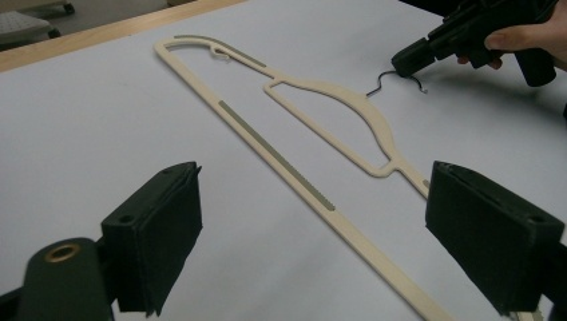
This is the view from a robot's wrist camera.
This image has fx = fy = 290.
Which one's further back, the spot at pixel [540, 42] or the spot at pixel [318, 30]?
The spot at pixel [318, 30]
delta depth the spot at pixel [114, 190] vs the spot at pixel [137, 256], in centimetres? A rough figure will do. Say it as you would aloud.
Fourteen centimetres
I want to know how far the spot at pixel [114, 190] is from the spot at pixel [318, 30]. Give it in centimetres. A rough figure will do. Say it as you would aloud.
Thirty-two centimetres
